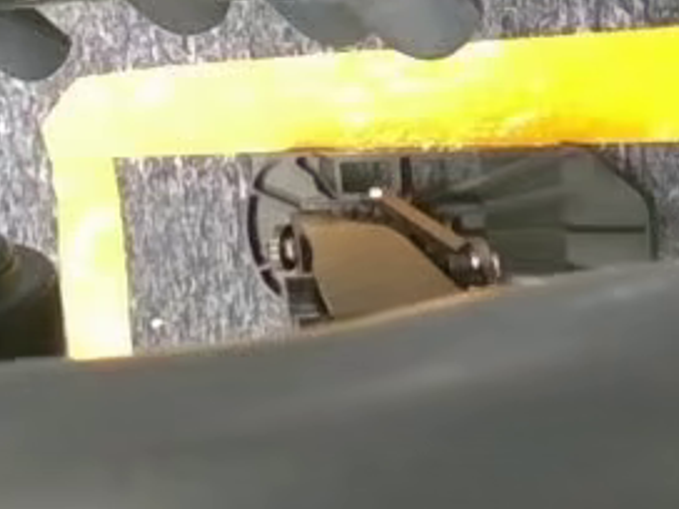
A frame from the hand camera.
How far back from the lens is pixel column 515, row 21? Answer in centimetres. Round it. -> 61 centimetres
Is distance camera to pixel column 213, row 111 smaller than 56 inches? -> yes
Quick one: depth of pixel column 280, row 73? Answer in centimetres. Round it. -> 68 centimetres
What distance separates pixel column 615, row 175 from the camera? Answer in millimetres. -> 597 millimetres
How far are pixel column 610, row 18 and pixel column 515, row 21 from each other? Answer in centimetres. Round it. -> 5 centimetres
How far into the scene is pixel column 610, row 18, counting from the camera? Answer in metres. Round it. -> 0.59 metres
